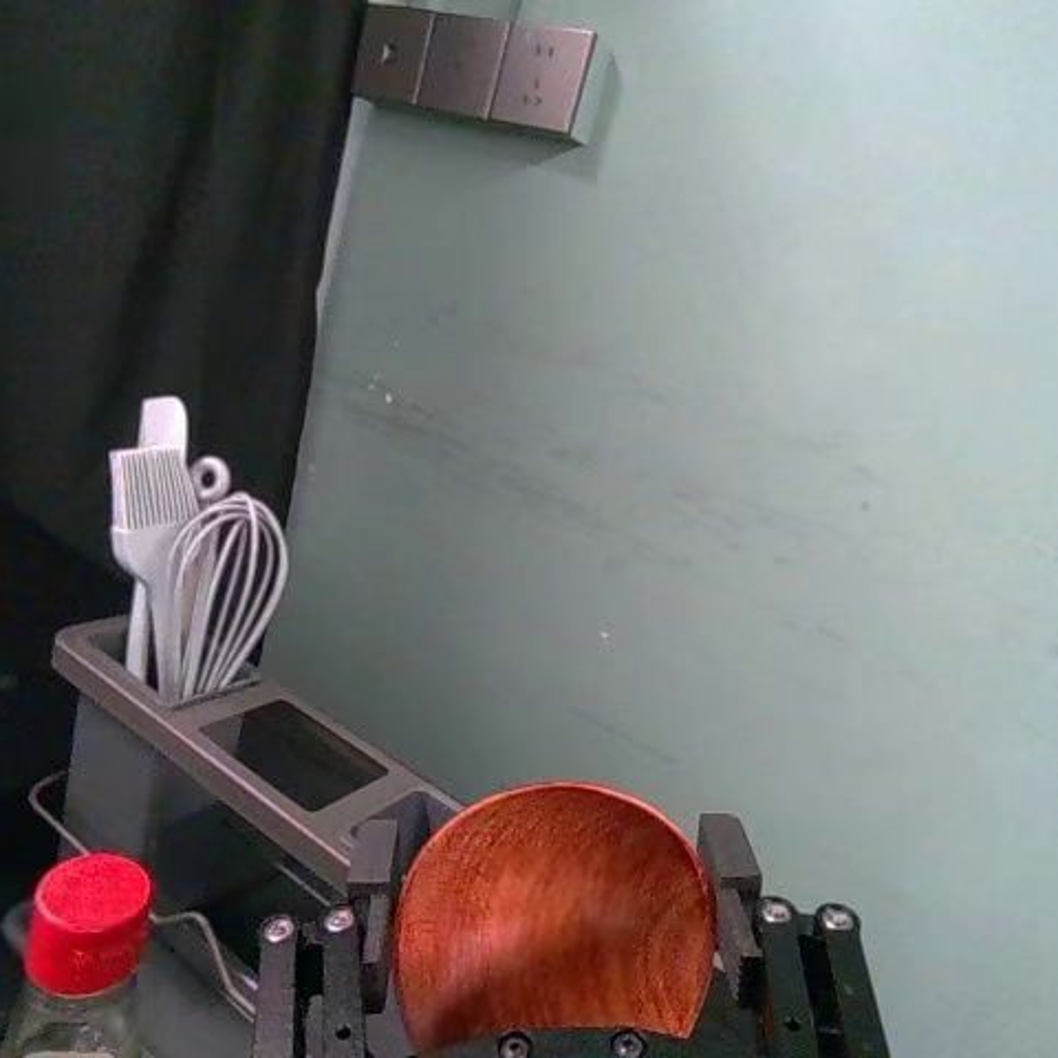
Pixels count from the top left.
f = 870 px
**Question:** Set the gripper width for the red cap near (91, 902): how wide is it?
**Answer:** 3.0 centimeters

